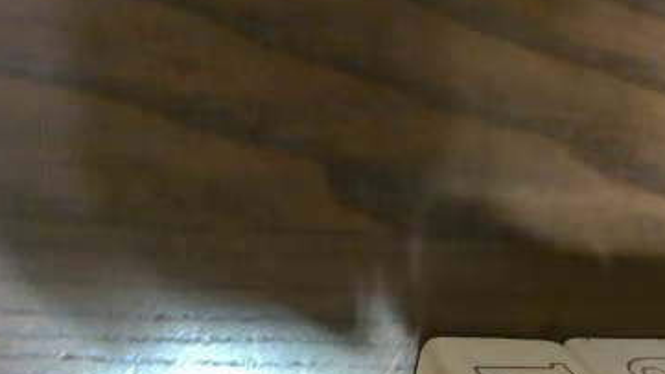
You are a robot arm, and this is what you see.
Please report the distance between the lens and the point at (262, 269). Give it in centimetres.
10 centimetres
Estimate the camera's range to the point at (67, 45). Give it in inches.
4 inches
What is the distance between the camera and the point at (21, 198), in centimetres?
9 centimetres
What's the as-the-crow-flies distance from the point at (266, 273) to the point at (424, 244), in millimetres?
28 millimetres
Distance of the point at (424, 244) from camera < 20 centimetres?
yes
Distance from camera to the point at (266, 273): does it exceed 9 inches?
no
